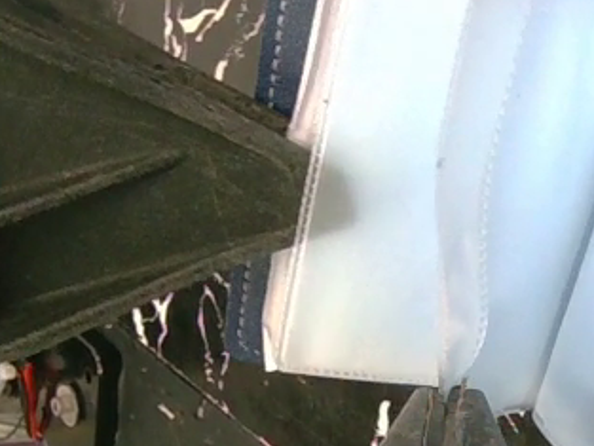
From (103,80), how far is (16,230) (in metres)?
0.03

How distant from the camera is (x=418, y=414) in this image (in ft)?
0.41

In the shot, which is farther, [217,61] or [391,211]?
[217,61]

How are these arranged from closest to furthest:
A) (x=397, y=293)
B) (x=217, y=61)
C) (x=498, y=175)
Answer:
(x=498, y=175), (x=397, y=293), (x=217, y=61)

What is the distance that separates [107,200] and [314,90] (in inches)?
1.67

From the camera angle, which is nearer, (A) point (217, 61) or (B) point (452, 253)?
(B) point (452, 253)

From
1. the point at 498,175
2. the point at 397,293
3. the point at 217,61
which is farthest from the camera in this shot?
the point at 217,61

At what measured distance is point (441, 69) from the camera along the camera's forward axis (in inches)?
5.79

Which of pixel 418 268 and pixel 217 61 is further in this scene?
pixel 217 61

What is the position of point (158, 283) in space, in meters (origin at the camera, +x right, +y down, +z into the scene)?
(-0.025, 0.012, 0.162)

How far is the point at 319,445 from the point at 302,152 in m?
0.14

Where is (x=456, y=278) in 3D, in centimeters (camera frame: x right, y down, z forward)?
(3.0, 1.0, 15.3)

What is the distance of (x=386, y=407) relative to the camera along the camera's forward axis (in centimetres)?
24.0

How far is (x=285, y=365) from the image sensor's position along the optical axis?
0.18 meters

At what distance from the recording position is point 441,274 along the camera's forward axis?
158mm

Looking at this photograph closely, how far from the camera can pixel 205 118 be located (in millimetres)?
156

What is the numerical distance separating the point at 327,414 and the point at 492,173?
0.453ft

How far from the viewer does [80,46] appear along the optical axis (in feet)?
0.49

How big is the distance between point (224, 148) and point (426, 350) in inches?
2.20

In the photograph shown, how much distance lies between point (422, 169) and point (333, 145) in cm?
1.7

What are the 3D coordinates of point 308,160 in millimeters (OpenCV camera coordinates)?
(3, -12, 163)

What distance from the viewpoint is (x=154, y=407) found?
1.171ft

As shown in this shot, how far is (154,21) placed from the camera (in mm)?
323
